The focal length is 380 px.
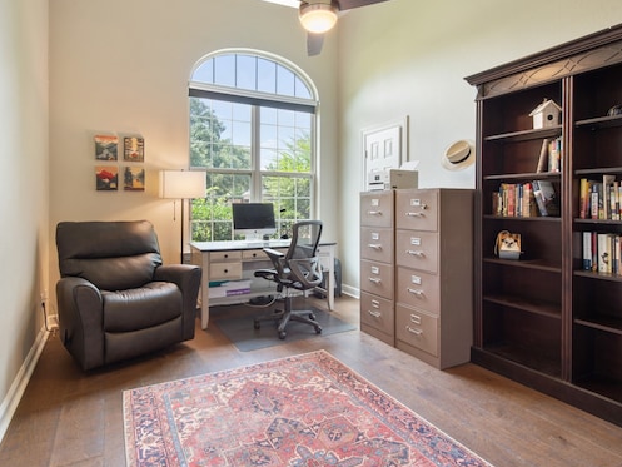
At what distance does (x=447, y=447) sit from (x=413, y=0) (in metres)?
3.78

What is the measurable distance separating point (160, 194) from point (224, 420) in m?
2.41

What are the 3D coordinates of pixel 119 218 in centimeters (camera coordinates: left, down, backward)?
(195, -15, -376)

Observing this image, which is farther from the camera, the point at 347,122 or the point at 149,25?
the point at 347,122

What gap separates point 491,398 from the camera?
7.71 feet

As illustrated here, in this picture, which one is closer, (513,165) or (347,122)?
(513,165)

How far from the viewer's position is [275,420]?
2032 mm

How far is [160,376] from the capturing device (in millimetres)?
2506

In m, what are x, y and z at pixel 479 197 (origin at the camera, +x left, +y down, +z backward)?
(-1.23, -0.27, -2.85)

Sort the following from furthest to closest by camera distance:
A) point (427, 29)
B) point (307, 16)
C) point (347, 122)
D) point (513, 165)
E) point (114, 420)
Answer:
point (347, 122) → point (427, 29) → point (513, 165) → point (307, 16) → point (114, 420)

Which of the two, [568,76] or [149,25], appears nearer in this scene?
[568,76]

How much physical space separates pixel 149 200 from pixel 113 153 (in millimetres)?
578

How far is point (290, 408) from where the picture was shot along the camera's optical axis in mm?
2148

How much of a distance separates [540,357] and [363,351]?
1.19m

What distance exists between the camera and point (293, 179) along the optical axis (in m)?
4.84

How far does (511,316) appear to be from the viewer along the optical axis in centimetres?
297

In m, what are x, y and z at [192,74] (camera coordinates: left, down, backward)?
(1.31, -1.75, -4.08)

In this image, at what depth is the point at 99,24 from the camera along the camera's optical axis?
357 centimetres

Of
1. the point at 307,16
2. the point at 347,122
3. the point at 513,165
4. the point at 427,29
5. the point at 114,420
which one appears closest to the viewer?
the point at 114,420

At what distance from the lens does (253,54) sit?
14.7ft

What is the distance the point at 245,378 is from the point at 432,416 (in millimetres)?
1149

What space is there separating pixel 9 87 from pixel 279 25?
3246 mm

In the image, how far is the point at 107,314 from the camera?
2.46m
